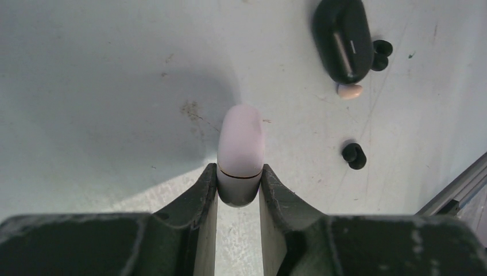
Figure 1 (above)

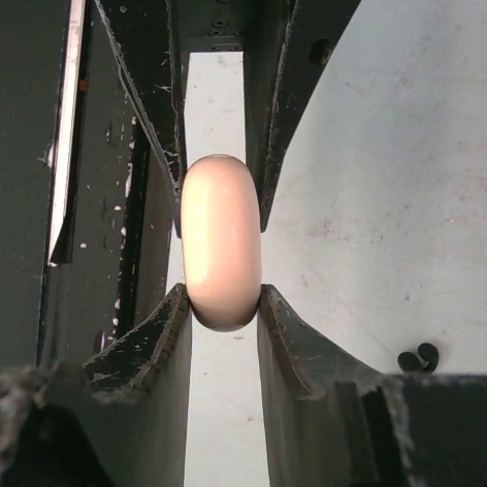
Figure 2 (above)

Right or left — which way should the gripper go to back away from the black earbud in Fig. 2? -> left
